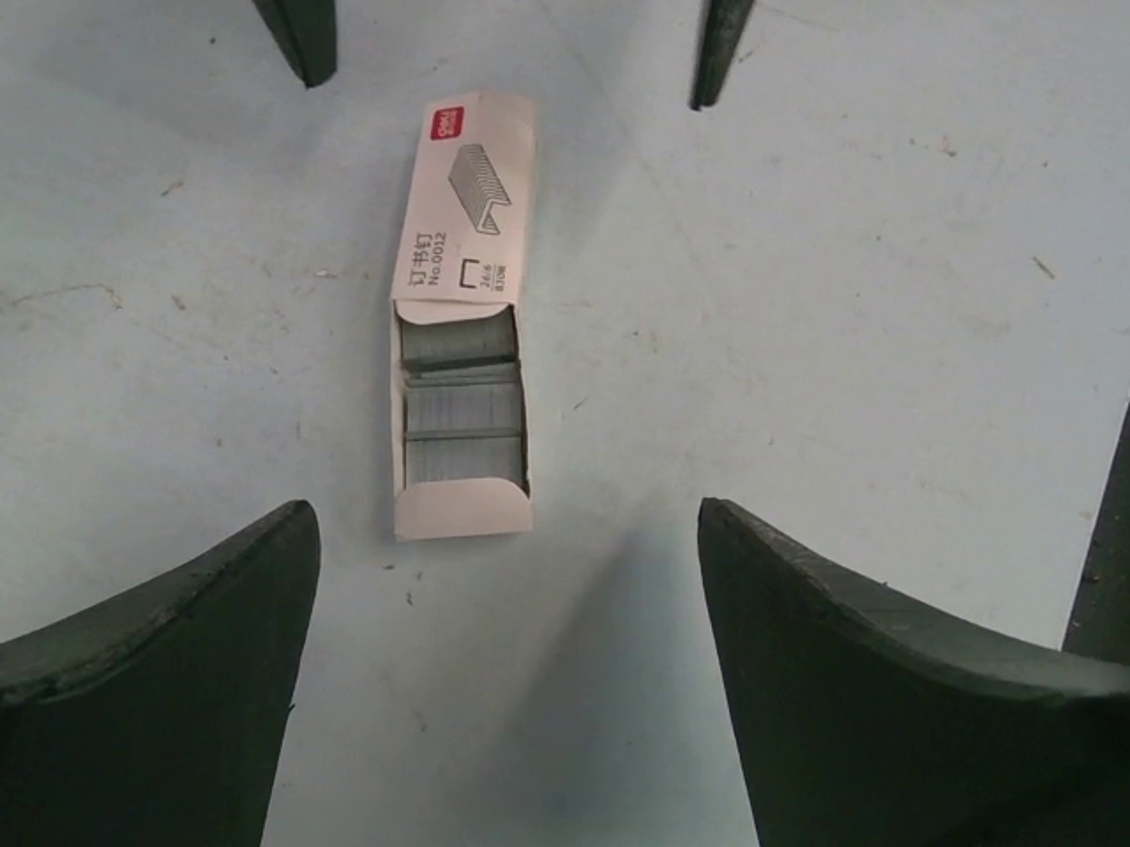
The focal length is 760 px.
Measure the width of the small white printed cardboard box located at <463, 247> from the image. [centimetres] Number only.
2.9
